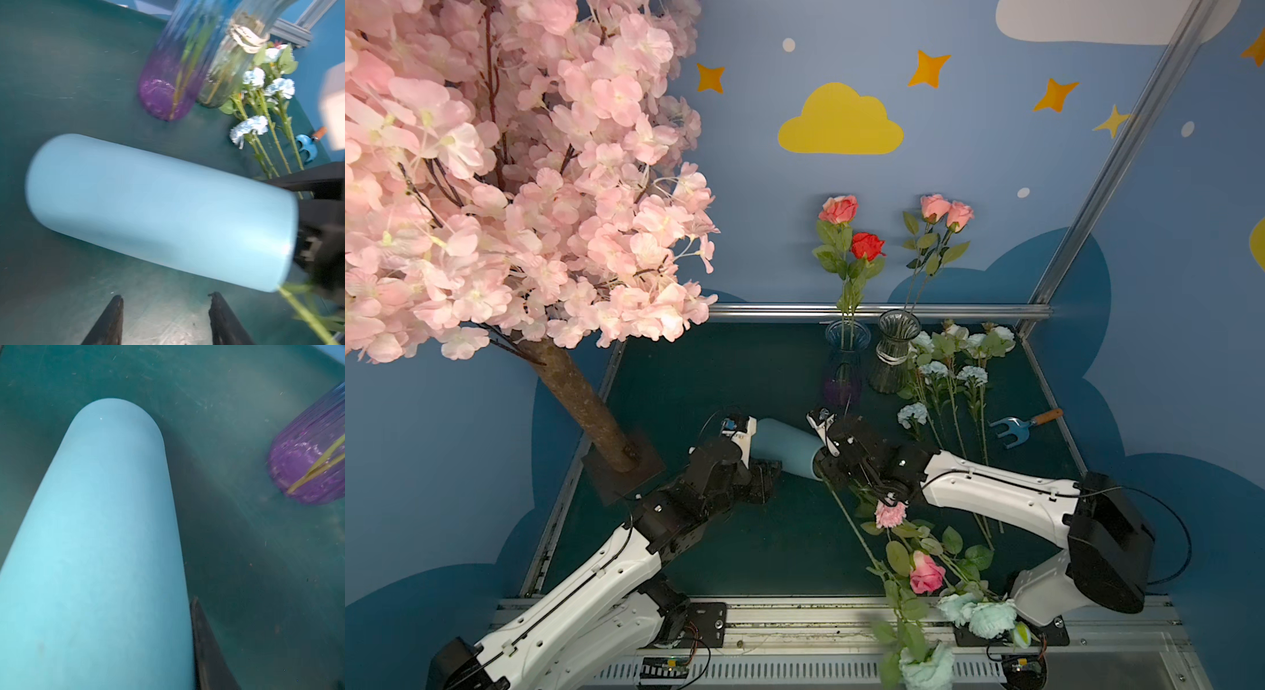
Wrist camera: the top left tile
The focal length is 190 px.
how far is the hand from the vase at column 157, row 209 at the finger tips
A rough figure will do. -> roughly 0.05 metres
